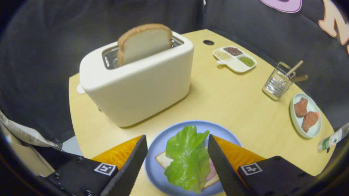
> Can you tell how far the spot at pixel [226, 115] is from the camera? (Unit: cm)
around 30.8 centimetres
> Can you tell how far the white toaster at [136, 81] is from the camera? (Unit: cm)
around 18.3 centimetres
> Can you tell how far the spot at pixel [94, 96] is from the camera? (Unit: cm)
around 16.1 centimetres
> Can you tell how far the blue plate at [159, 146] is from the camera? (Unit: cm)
around 24.3 centimetres
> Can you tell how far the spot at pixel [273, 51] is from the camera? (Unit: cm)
around 48.7 centimetres
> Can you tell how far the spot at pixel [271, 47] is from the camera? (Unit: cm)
around 48.3 centimetres
